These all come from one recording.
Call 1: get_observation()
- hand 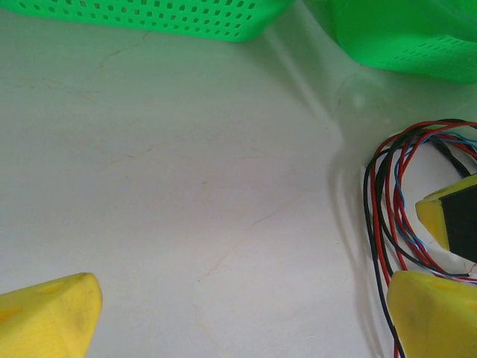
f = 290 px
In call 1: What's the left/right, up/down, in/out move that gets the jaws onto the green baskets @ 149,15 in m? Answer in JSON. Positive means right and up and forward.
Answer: {"right_m": -0.060, "up_m": 0.085, "forward_m": 0.142}
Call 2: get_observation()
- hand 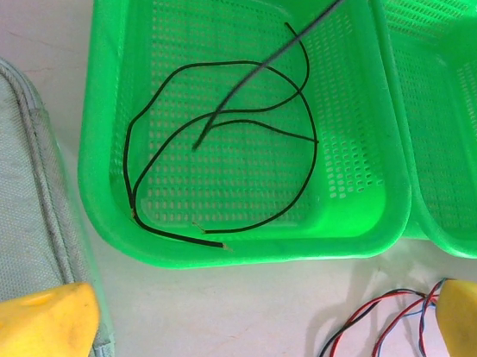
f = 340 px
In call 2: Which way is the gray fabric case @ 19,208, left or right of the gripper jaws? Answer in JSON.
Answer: {"result": "left"}
